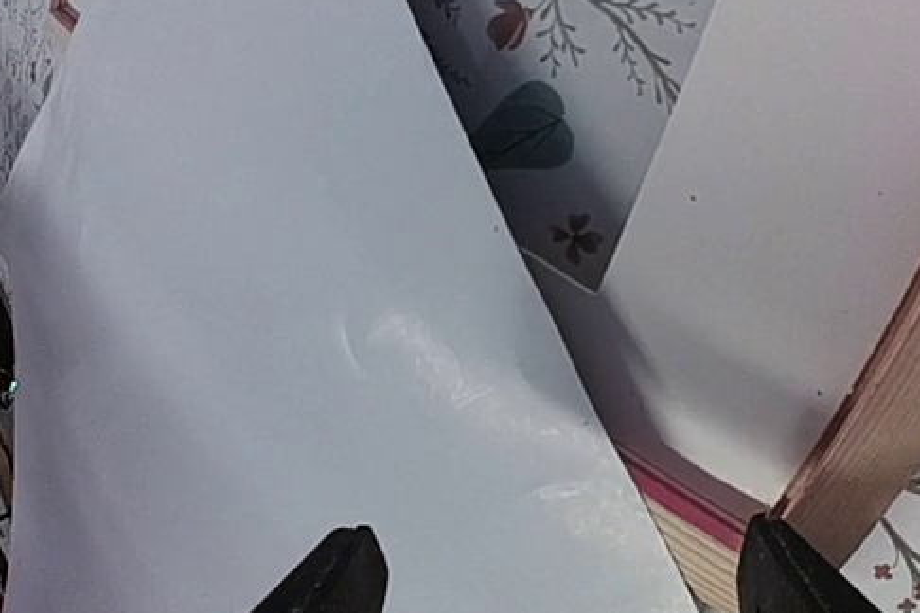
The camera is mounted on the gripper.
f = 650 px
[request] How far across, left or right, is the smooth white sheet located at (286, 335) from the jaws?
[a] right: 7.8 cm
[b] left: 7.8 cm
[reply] b
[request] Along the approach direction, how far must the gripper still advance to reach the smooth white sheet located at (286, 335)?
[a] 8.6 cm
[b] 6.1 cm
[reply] a
